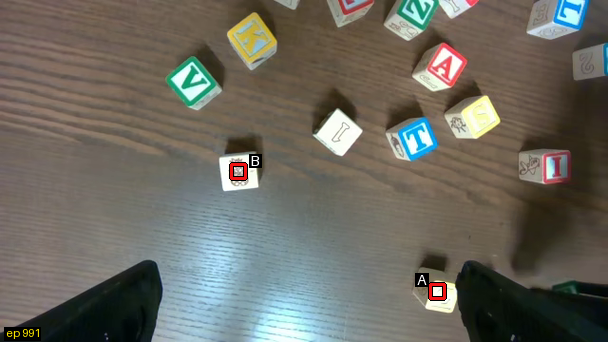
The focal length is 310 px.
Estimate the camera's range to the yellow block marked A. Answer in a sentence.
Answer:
The camera's distance to the yellow block marked A comes out to 296 mm.
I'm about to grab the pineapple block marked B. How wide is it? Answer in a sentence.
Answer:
The width across the pineapple block marked B works out to 31 mm.
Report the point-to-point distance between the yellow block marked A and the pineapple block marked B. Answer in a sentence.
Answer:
The yellow block marked A and the pineapple block marked B sit about 220 mm from each other.
